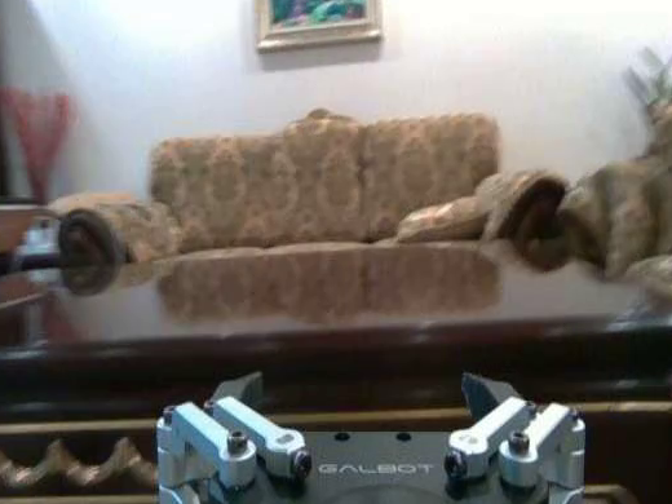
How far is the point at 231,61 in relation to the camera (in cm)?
274.6

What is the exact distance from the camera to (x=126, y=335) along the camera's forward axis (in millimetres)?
672

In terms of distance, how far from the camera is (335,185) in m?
2.41

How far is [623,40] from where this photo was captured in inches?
99.28

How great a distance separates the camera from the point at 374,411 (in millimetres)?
643

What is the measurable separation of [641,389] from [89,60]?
3.25 metres

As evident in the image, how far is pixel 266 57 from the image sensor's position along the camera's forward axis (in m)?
2.72

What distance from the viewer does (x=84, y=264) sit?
1924mm

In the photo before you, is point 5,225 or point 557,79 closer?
point 5,225

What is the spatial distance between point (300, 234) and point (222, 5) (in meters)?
1.29

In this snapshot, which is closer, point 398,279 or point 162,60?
point 398,279

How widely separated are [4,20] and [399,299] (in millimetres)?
3372

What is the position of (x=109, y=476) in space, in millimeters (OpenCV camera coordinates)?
(-368, 273, 684)

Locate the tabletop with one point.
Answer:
[352, 305]

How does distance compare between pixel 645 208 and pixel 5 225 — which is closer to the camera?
pixel 645 208

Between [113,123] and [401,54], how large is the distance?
1953 mm

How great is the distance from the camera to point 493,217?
1792 millimetres

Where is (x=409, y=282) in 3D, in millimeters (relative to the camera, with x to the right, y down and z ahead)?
(159, 48, 912)
